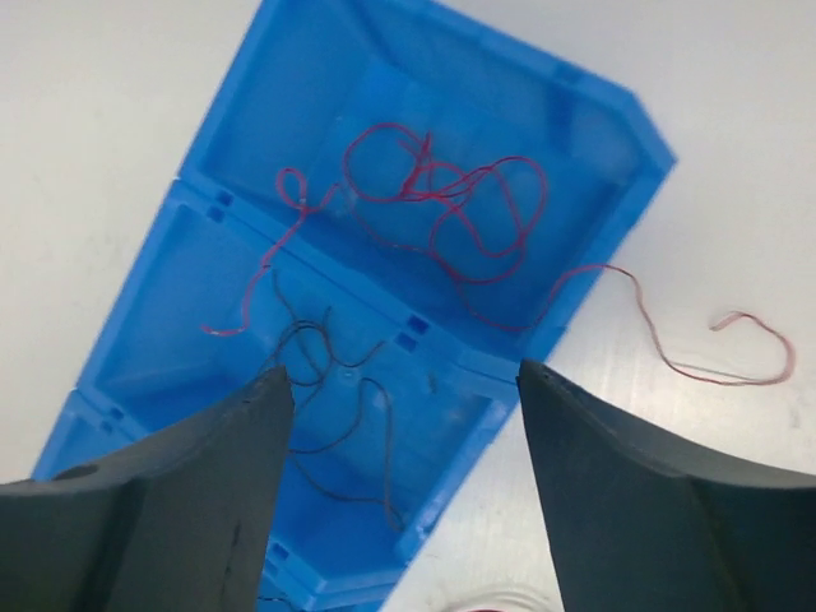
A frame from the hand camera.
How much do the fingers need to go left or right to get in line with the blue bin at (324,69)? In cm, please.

5.6 cm to the left or so.

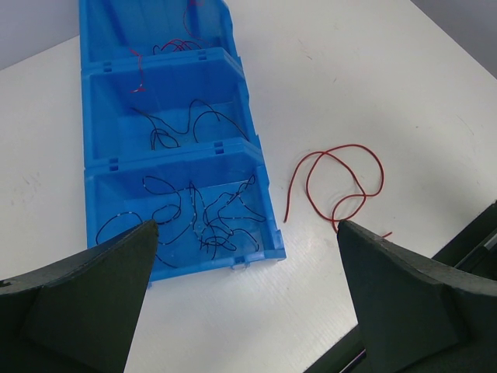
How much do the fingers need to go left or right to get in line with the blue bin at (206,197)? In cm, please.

7.0 cm to the left or so.

